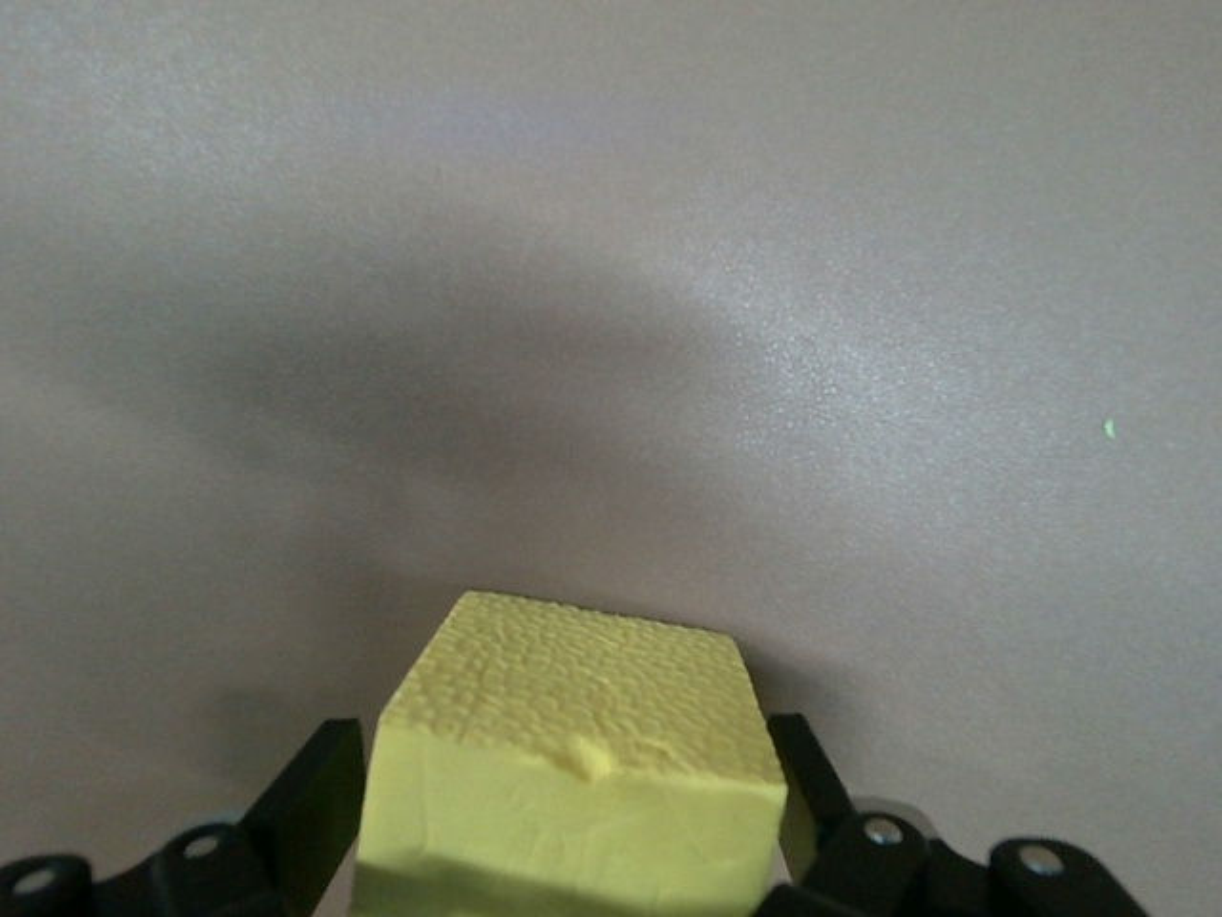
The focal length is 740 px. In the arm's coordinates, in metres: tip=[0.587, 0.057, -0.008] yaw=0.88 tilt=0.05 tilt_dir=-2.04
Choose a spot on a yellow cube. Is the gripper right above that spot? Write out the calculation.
Yellow cube: pixel (575, 763)
Where the gripper would land: (566, 730)
Offset right in the picture ≈ 0.008 m
Offset up in the picture ≈ 0.025 m (as if seen from straight overhead; perspective puts the point's pixel below the landing spot)
Picture right, in the arm's axes = (cos(yaw), sin(yaw)) = (cos(0.88), sin(0.88)) = (0.637, 0.771)
Picture up, in the arm's axes = (-sin(yaw), cos(yaw)) = (-0.771, 0.637)
Move = offset right × picture right + offset up × picture up = 0.008 × (0.637, 0.771) + 0.025 × (-0.771, 0.637) = (-0.014, 0.022) m
Target = tip + move = (0.587, 0.057) + (-0.014, 0.022) = (0.573, 0.079) m
Length of the move = √((-0.014)² + 0.022²) = 0.026 m
Lined up (within 0.02 m)? 0.026 ≥ 0.02, so no
